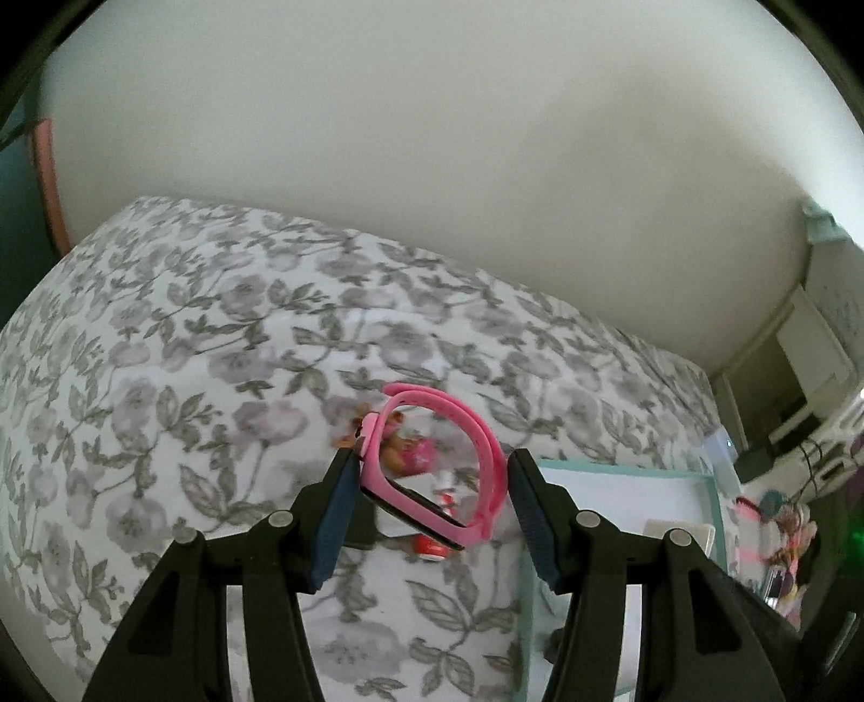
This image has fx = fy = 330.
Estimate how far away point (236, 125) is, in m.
0.371
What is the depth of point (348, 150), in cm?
40.0
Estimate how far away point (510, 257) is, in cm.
47.8
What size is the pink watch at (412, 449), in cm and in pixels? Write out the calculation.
Physical size ≈ 5.9 cm
Edge pixels: (363, 419), (502, 504)
Size in the image = √((502 - 363)² + (504 - 419)²) = 163 px
